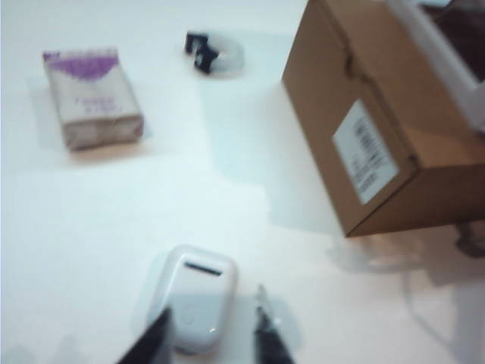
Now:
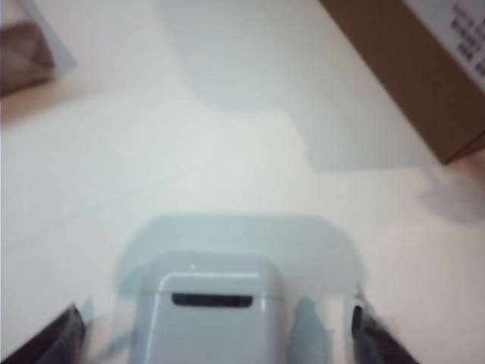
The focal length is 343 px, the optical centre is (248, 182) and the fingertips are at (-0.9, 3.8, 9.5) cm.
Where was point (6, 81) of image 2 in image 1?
[116, 138]
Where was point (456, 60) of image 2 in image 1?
[352, 181]
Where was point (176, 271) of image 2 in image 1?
[188, 253]
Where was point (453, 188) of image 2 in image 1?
[347, 251]
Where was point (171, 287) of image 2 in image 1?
[185, 259]
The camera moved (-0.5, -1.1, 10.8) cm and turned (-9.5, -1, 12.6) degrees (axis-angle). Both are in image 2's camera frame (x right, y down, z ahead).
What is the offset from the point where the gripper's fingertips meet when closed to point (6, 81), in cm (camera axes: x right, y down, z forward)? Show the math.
Same point in image 1: (116, 138)
Lens distortion: small
Without the rotation = (116, 138) rotated by (9.5, 1, -12.6) degrees = (106, 110)
Disparity in x = 106 - 6 = 100 px
Pixels from centre = 106 - 248 = -142 px
Depth = (focal length * move right - pixels from centre * move ahead) / disparity = (343 * (-0.5) - (-142) * 10.8) / 100 = (-171.5 - (-1533.6)) / 100 = 1362.1 / 100 = 13.6 cm
Right of the camera = (x - centre x) * depth / focal length = (6 - 248) * 13.6 / 343 = -9.6 cm
Down from the camera = (y - centre y) * depth / focal length = (81 - 182) * 13.6 / 343 = -4.0 cm
Offset = (right, down, depth) - fingertips = (-9.6, -4.0, 13.6) - (-0.9, 3.8, 9.5) = (-8.7, -7.8, 4.1) cm
Would closing now pinch that exact spot? no
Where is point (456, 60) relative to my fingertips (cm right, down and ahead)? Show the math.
Same point in image 1: (352, 181)
Lens distortion: small
Without the rotation = (352, 181) rotated by (9.5, 1, -12.6) degrees = (352, 100)
Disparity in x = 352 - 456 = -104 px
Pixels from centre = 352 - 248 = 104 px
Depth = (focal length * move right - pixels from centre * move ahead) / disparity = (343 * (-0.5) - 104 * 10.8) / (-104) = (-171.5 - 1123.2) / (-104) = -1294.7 / (-104) = 12.4 cm
Right of the camera = (x - centre x) * depth / focal length = (456 - 248) * 12.4 / 343 = 7.5 cm
Down from the camera = (y - centre y) * depth / focal length = (60 - 182) * 12.4 / 343 = -4.4 cm
Offset = (right, down, depth) - fingertips = (7.5, -4.4, 12.4) - (-0.9, 3.8, 9.5) = (8.4, -8.2, 2.9) cm
Would closing now pinch that exact spot? no
